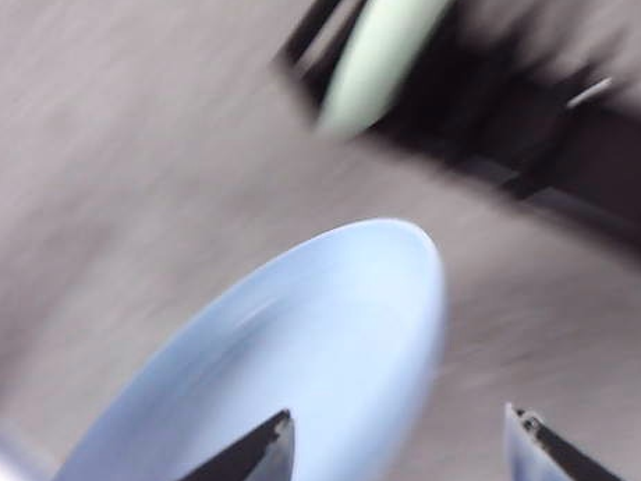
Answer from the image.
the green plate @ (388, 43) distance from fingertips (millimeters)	304
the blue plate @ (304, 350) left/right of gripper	left
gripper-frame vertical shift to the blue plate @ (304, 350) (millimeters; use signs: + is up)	-87
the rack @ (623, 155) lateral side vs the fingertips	right
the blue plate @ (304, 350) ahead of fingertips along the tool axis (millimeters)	220
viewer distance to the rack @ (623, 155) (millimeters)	483
